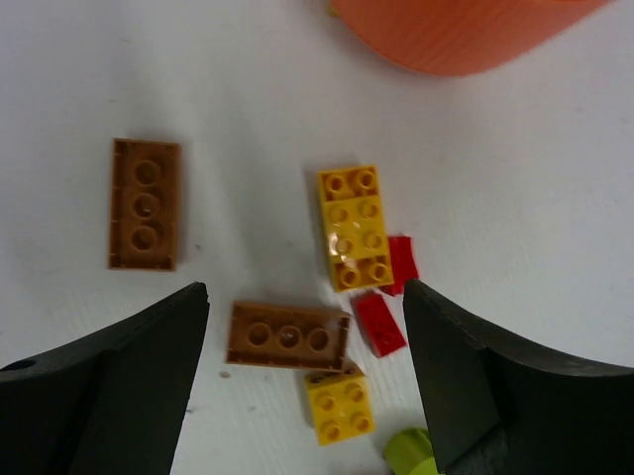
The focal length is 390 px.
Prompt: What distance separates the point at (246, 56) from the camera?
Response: 20.8 cm.

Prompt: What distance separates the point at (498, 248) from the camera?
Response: 23.8 cm.

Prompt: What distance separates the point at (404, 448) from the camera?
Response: 21.5 cm.

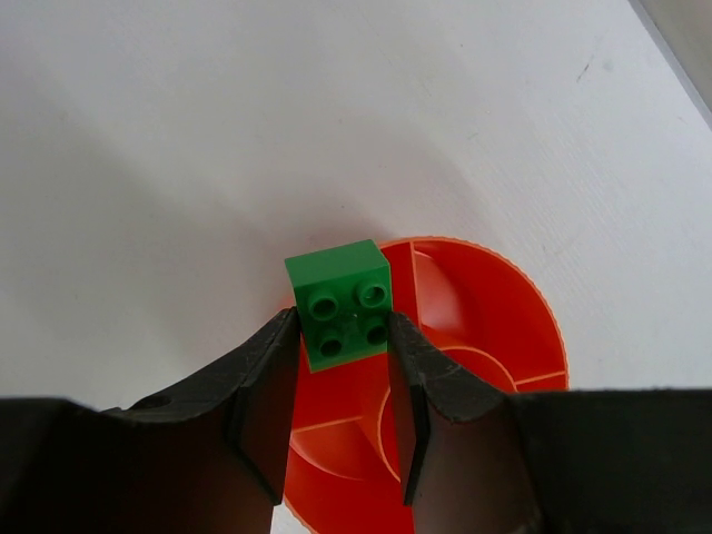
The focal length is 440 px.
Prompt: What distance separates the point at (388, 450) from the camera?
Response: 18.9 cm.

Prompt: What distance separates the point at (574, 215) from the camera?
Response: 31.9 cm.

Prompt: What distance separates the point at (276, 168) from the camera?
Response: 26.6 cm.

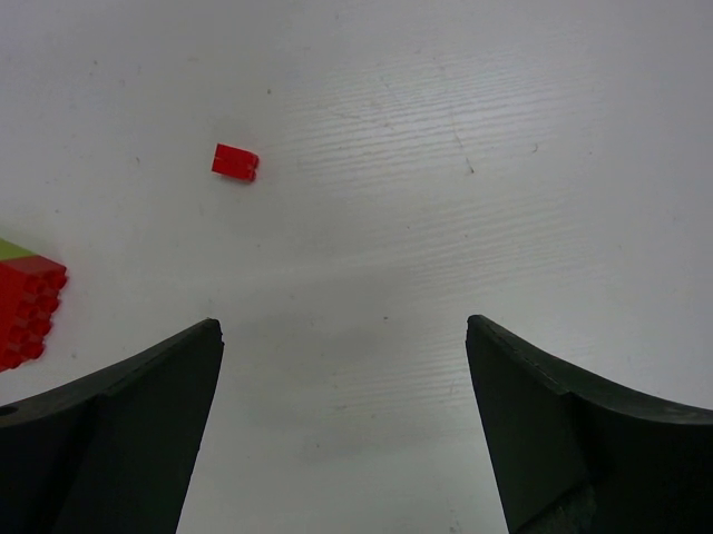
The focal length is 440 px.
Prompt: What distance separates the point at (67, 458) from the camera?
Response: 7.0 cm.

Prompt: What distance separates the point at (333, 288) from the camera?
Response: 26.4 cm.

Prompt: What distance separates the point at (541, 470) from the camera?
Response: 8.8 cm.

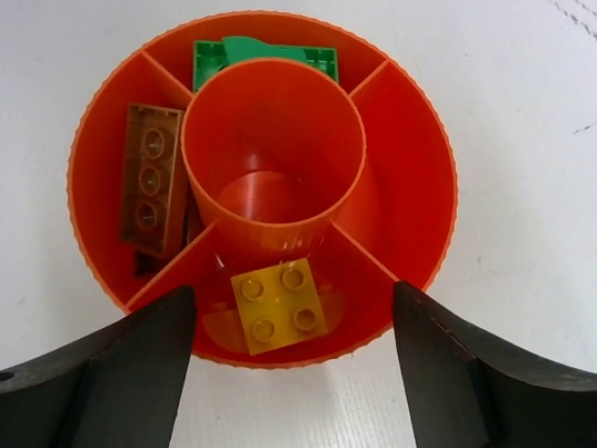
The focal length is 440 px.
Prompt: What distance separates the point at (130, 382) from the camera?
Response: 9.5 cm.

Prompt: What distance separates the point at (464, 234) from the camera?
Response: 27.2 cm.

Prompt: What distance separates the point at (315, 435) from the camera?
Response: 22.7 cm.

